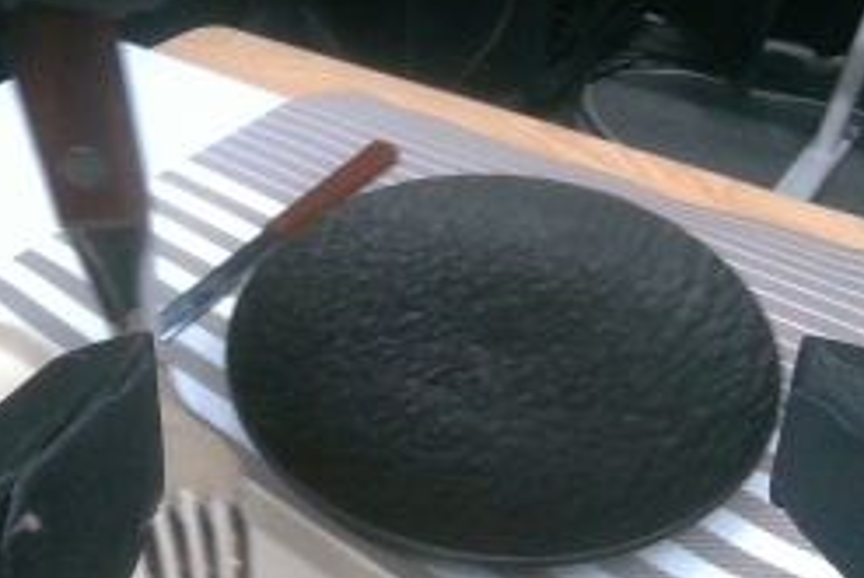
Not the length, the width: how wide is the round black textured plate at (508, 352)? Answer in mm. 200 mm
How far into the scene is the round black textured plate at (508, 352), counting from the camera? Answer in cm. 30 cm
